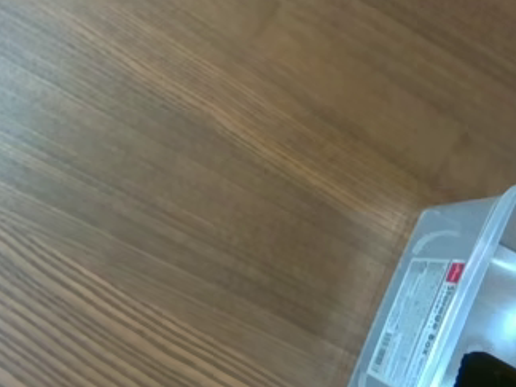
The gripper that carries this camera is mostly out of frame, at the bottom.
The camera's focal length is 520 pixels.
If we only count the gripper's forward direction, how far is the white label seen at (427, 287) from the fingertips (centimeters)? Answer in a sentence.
In the gripper's forward direction, the gap from the tips to the white label seen at (427, 287) measures 17.7 centimeters.
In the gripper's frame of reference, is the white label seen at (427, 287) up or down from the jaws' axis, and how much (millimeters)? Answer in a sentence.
For the arm to point straight at the white label seen at (427, 287), its up/down shift in gripper coordinates is 110 millimeters down.
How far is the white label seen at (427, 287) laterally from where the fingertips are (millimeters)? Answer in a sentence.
Taken left-right from the claw, the white label seen at (427, 287) is located 126 millimeters right.
